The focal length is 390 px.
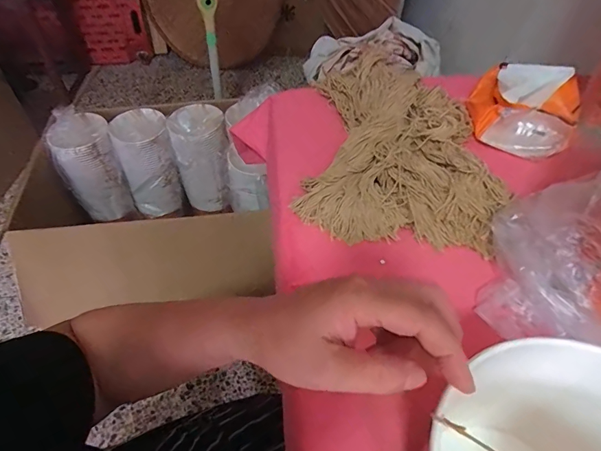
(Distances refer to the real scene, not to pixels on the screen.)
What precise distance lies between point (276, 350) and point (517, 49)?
40.64 inches

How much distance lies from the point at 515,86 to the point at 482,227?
24.0cm

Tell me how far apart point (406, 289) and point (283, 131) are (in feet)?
1.64

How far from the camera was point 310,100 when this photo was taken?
660 mm

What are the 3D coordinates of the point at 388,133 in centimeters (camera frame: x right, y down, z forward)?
(10.9, -11.6, 49.9)

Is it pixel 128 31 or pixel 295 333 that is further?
pixel 128 31

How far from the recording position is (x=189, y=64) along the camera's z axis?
7.474ft

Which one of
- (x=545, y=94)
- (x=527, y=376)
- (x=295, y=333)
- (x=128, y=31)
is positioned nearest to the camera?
(x=295, y=333)

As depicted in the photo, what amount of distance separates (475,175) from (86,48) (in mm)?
2537

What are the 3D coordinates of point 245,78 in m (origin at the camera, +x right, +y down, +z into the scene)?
(-0.319, -0.846, 2.205)

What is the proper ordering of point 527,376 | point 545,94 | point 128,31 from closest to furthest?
1. point 527,376
2. point 545,94
3. point 128,31

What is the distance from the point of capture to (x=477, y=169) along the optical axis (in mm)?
479

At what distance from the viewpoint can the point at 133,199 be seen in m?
1.22

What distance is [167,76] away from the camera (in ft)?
7.33

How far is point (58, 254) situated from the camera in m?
0.87

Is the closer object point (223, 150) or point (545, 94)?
point (545, 94)

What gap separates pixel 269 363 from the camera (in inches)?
8.73

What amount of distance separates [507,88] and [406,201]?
259 mm

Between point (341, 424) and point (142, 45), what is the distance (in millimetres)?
2708

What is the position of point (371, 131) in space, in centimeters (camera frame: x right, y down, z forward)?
(8.7, -11.8, 49.7)

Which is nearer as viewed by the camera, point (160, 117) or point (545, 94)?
point (545, 94)

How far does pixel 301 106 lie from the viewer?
661 mm

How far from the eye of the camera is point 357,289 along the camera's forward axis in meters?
0.22
